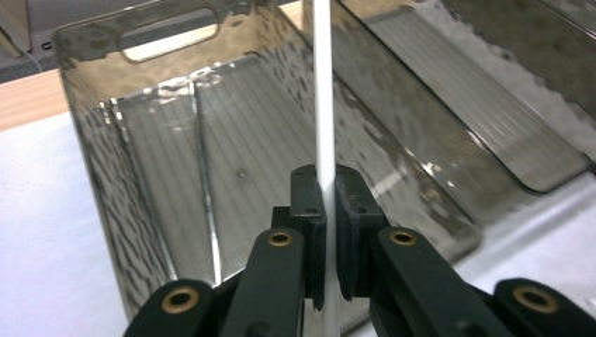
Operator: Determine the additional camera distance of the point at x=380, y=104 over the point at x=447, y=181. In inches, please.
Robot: 1.5 inches.
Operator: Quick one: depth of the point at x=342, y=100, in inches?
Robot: It's roughly 8.0 inches from the lens.
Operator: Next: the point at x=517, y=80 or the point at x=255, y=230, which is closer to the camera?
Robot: I'd say the point at x=255, y=230.
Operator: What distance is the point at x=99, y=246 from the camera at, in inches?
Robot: Roughly 8.2 inches.
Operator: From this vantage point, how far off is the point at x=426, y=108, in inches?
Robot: Maybe 7.7 inches.
